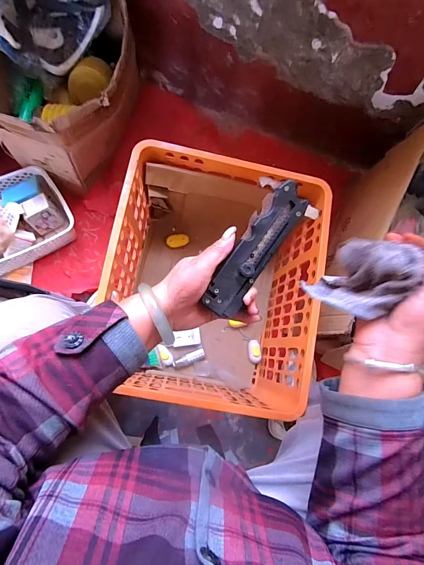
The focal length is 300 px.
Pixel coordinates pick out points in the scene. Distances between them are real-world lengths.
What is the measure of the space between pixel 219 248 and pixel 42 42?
67.5 centimetres

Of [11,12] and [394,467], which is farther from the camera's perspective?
[11,12]

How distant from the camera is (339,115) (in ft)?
2.87

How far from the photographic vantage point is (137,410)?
75.6cm

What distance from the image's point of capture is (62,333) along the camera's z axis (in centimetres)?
28.9

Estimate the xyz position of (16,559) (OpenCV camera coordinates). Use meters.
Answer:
(-0.110, 0.157, 0.157)

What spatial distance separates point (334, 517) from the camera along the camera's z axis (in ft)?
0.93

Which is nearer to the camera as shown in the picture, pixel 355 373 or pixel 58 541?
pixel 58 541

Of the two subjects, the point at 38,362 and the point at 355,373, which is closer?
the point at 38,362

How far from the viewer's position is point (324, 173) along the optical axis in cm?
97.5

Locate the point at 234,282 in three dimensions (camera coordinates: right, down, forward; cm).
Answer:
(2.5, 0.1, 33.8)

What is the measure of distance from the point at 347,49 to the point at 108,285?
0.71 meters

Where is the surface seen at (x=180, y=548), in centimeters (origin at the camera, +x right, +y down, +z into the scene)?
(-2.3, 19.0, 20.1)

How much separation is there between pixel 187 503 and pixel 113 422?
0.21 meters

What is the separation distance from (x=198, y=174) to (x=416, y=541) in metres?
0.64

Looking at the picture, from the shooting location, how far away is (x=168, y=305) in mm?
317

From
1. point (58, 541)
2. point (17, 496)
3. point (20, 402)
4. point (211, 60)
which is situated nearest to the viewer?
point (58, 541)

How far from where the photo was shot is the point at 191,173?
0.65 m

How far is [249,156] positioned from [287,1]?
0.40 metres

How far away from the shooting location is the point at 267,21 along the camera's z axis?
2.245 ft

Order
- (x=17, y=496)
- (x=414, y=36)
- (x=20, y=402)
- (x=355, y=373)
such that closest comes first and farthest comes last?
1. (x=17, y=496)
2. (x=20, y=402)
3. (x=355, y=373)
4. (x=414, y=36)

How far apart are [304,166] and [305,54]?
1.035ft

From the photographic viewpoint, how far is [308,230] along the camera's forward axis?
0.68 m
